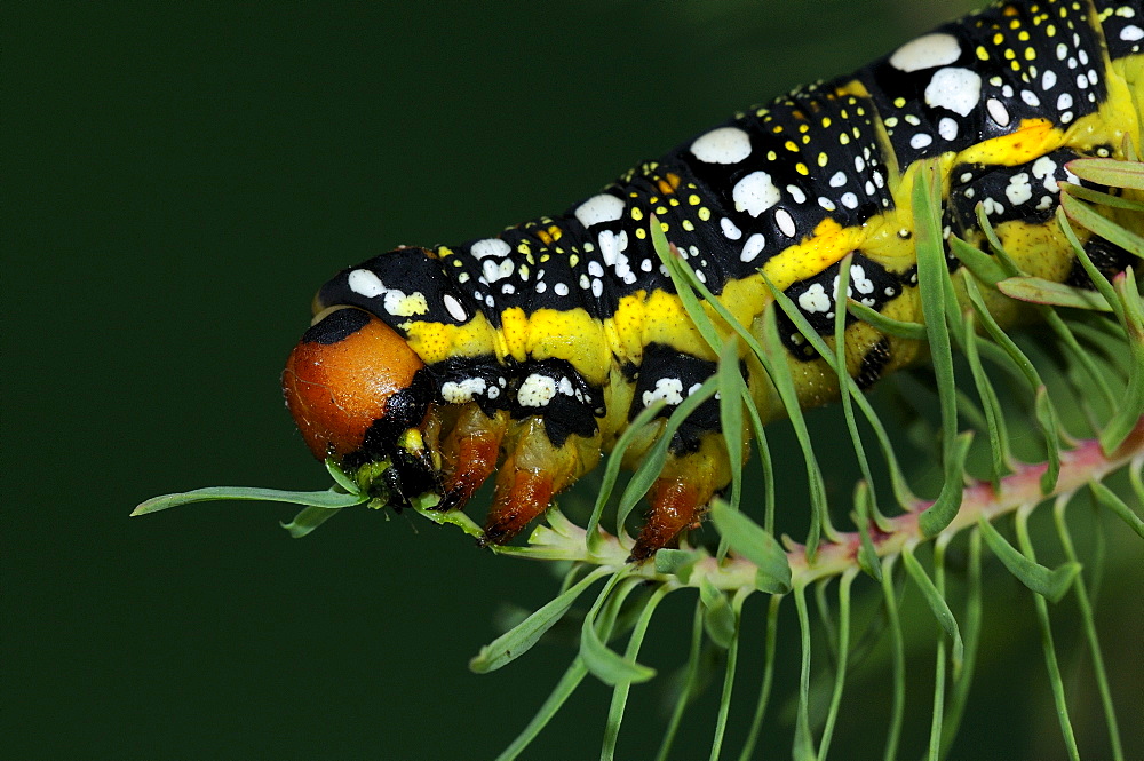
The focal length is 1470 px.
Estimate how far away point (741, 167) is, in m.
0.075
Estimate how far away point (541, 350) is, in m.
0.072
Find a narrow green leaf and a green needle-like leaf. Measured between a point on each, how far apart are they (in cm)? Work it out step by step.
Narrow green leaf: pixel (938, 339), depth ≈ 5.7 cm
Green needle-like leaf: pixel (251, 496), depth ≈ 5.7 cm
Gap in the image plane ≈ 2.7 cm
Depth gap = 5.7 - 5.7 = 0.0 cm
Total distance = √(gap in the image plane² + depth gap²) = √(2.7² + 0.0²) = 2.7 cm
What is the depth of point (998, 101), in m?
0.075
